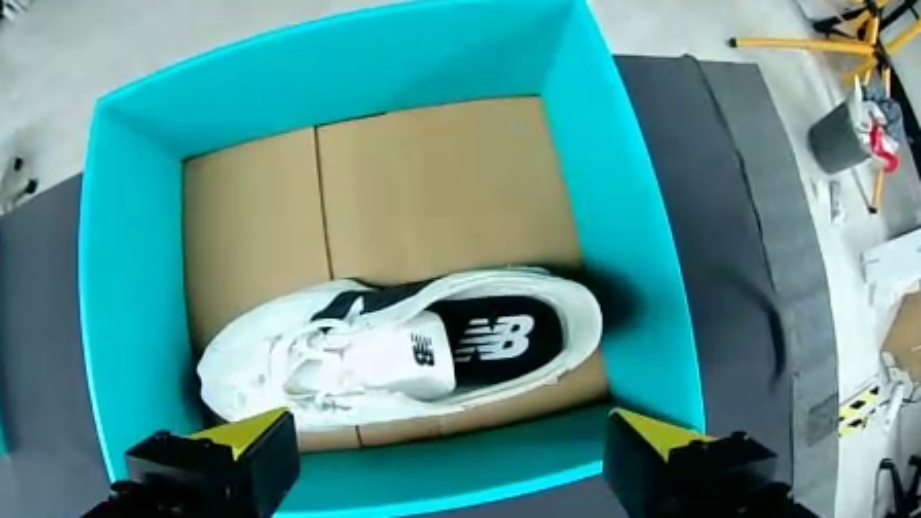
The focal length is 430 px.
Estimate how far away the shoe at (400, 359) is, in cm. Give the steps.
Physical size ≈ 8.0 cm
Opposite edges: (393, 288), (407, 417)
Size in the image = sqrt((407 - 393)^2 + (417 - 288)^2) = 130 px
Depth = focal length * physical size / size in the image = 430 * 8.0 / 130 = 26.5 cm
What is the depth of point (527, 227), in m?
0.358
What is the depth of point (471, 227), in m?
0.357
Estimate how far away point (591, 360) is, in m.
0.339
